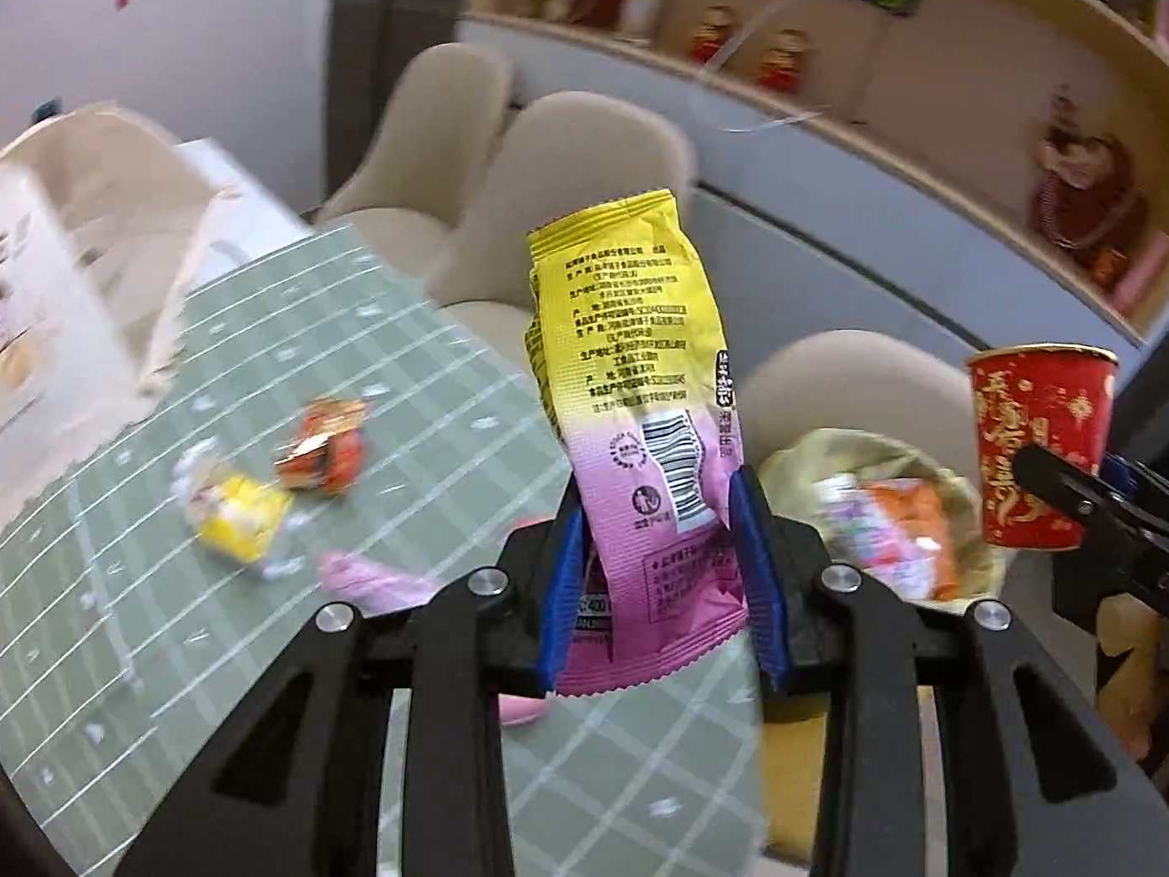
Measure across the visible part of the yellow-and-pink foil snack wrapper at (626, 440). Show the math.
True span ≈ 4.0 cm
Edges: (565, 447), (736, 430)
Apparent span = √((736 − 565)² + (447 − 430)²) = 172 px
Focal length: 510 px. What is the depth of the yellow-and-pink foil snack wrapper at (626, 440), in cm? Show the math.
Distance from the camera = focal length × true span / apparent span = 510 × 4.0 / 172 = 11.9 cm
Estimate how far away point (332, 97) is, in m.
1.446
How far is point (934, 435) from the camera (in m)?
0.471
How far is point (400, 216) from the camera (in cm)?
116.4
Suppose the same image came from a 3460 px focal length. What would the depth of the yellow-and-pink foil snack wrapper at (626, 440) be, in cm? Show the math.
Distance from the camera = focal length × true span / apparent span = 3460 × 4.0 / 172 = 80.5 cm
